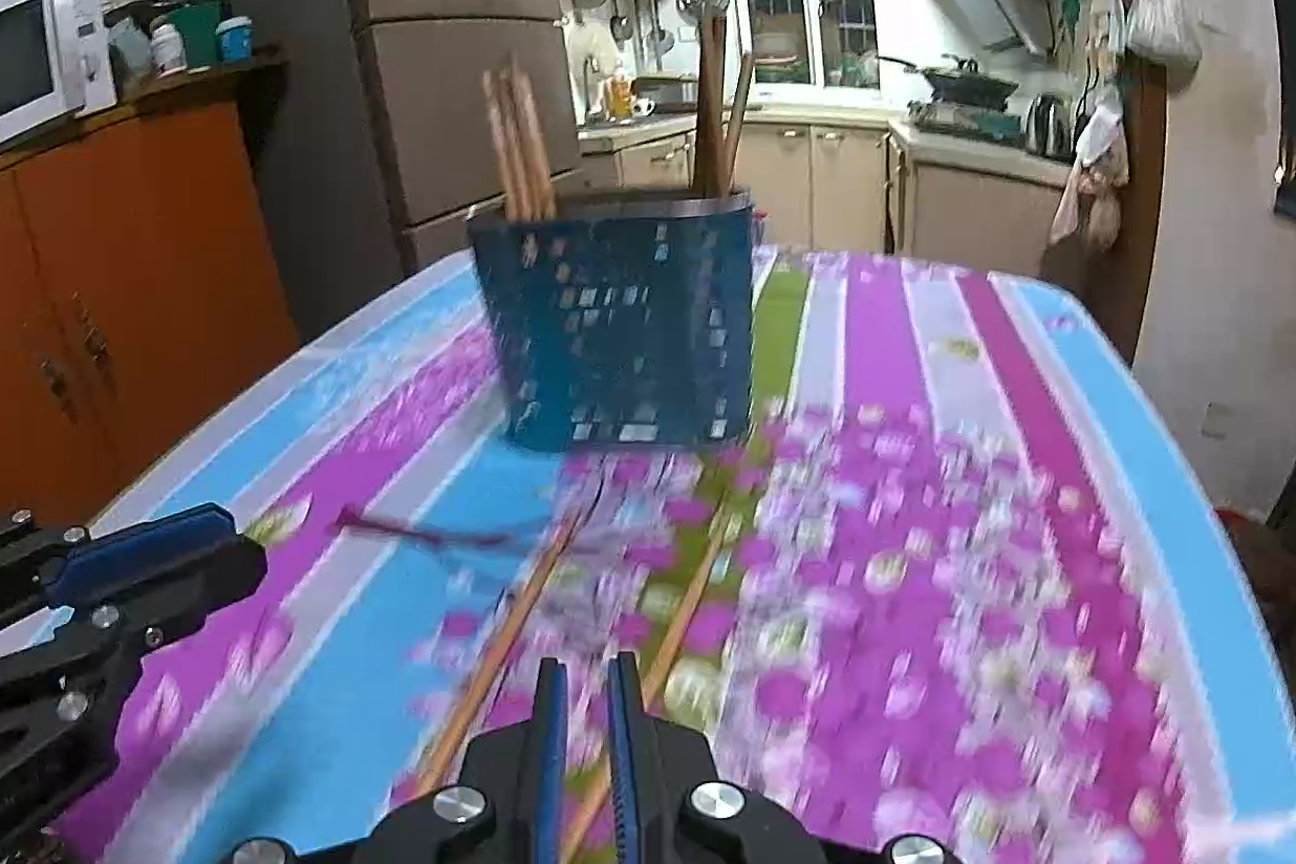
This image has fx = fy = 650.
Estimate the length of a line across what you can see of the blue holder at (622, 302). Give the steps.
Actual span ≈ 14.1 cm
Opposite edges: (491, 324), (751, 314)
Span in pixels = √((751 − 491)² + (324 − 314)²) = 260 px
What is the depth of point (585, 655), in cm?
26.0
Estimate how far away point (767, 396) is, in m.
0.41
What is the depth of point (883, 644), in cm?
24.2
